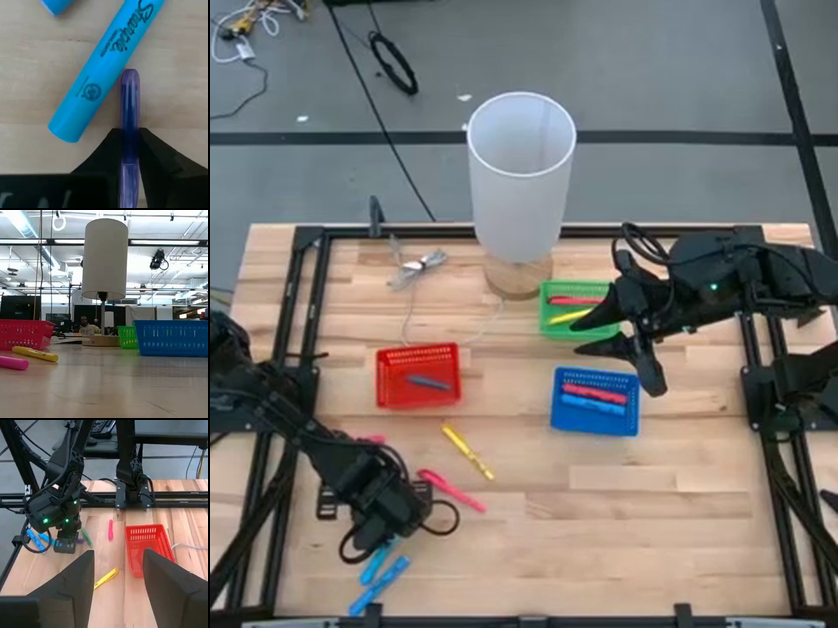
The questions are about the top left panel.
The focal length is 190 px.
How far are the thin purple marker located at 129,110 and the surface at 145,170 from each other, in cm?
3.2
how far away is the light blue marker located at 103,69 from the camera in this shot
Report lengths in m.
0.089
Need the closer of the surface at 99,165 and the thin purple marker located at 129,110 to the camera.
surface at 99,165
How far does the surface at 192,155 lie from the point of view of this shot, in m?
0.115
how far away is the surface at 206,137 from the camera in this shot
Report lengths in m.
0.113
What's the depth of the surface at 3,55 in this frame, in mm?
105
